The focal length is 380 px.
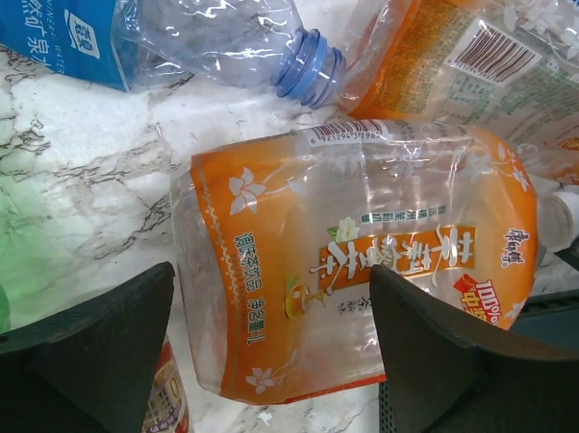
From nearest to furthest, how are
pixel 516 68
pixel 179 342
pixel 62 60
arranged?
pixel 62 60 < pixel 516 68 < pixel 179 342

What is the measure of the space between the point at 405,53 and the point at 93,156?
147 millimetres

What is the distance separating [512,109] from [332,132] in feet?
0.383

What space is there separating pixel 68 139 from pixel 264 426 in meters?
0.184

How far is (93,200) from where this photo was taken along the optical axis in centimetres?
17.8

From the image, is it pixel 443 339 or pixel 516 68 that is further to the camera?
pixel 516 68

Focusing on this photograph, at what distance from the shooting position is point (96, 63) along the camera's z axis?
0.478 feet

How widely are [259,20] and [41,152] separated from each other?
113mm

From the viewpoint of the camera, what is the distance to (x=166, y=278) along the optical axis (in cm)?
13.4

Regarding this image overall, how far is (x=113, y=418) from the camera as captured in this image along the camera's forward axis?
0.300 ft

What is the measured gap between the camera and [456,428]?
0.071 metres

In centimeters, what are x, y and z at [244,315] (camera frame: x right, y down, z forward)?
(-1.4, 3.2, 12.0)

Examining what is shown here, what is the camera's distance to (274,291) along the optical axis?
4.75 inches

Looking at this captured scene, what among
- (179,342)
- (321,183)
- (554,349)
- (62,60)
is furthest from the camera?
(179,342)

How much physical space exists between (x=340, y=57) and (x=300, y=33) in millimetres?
20

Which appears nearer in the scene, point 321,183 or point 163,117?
point 321,183

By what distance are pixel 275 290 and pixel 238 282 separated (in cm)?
1.2

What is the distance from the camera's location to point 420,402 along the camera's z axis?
87 millimetres

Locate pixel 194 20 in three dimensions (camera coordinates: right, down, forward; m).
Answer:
(-0.035, -0.073, 0.140)

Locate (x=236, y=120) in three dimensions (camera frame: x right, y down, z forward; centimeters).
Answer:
(-2.7, -4.8, 18.8)

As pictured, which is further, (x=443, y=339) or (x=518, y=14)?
(x=518, y=14)

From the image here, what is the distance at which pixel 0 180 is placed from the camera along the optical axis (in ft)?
0.549

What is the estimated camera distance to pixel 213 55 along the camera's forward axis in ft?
0.494
